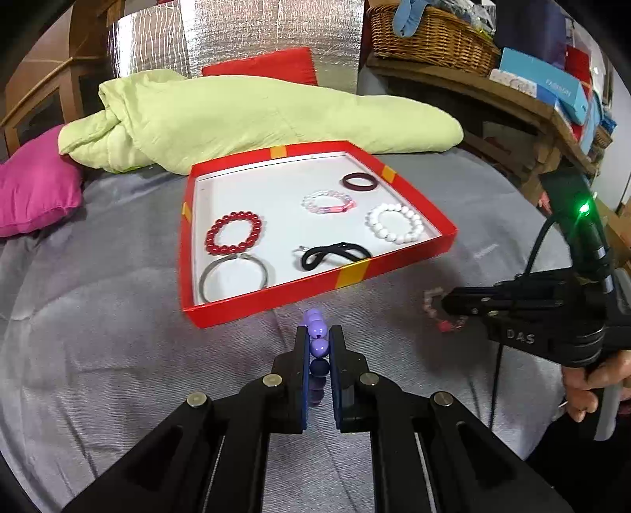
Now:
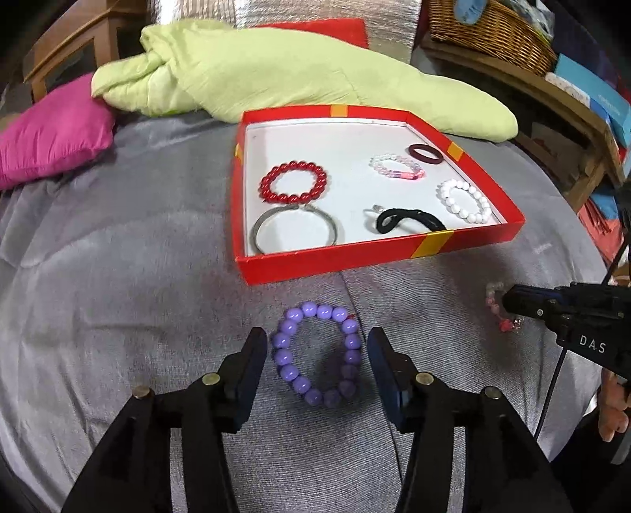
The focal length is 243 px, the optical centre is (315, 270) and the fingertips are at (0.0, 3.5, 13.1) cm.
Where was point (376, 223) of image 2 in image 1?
[301, 262]
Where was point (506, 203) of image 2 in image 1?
[438, 217]
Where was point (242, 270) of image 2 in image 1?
[191, 318]
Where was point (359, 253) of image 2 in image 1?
[286, 292]
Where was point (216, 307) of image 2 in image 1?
[174, 349]
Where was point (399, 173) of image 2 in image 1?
[328, 208]
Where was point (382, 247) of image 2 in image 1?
[306, 284]
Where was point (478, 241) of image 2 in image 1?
[405, 261]
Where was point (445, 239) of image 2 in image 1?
[365, 267]
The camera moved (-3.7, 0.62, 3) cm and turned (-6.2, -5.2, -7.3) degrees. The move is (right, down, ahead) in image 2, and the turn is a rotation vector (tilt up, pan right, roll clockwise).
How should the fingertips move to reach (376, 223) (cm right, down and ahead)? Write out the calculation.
Same point in image 1: (301, 262)
Lens distortion: small
Corrected for the turn = (301, 262) rotated by (6.2, 5.2, 7.3) degrees = (326, 235)
Parallax in x = 326 - 376 = -50 px
Pixels from centre = 326 - 315 = 11 px
Depth = (focal length · move right - pixels from centre · move ahead) / parallax = (243 · (-3.7) - 11 · 3) / (-50) = (-899.1 - 33) / (-50) = -932.1 / (-50) = 18.6 cm
Right of the camera ≈ 4.9 cm
Down from the camera ≈ -3.8 cm
Offset = (right, down, depth) - fingertips = (4.9, -3.8, 18.6) - (0.0, 3.5, 13.1) = (4.9, -7.3, 5.5) cm
Between the fingers? no
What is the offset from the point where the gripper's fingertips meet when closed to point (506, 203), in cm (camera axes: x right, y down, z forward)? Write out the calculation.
Same point in image 1: (438, 217)
Lens distortion: too large to triangulate
Depth by eye ≈ 19.2 cm
Right of the camera ≈ 20.5 cm
Down from the camera ≈ -7.1 cm
Offset = (right, down, depth) - fingertips = (20.5, -7.1, 19.2) - (0.0, 3.5, 13.1) = (20.5, -10.6, 6.1) cm
Between the fingers? no
